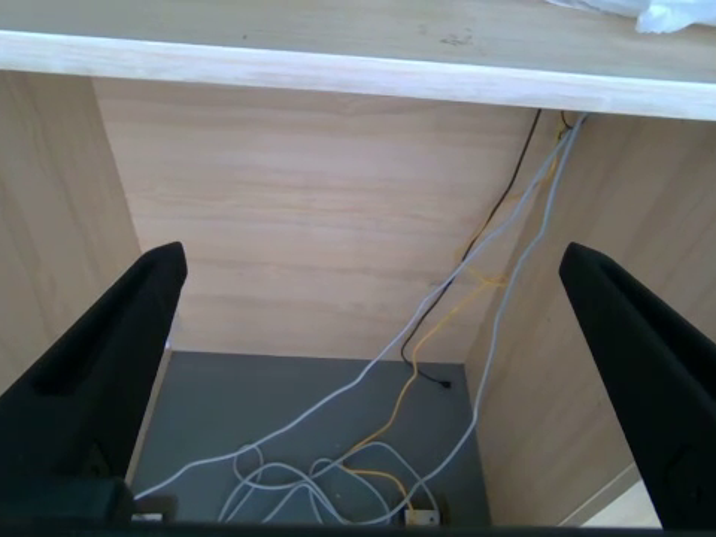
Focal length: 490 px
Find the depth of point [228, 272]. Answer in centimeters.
100.9 cm

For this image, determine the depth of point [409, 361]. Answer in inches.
48.5 in

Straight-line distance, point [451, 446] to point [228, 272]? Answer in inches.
24.8 in

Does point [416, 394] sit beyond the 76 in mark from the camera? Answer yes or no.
no

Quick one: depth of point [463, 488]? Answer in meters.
1.056 m

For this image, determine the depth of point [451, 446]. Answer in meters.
1.106 m

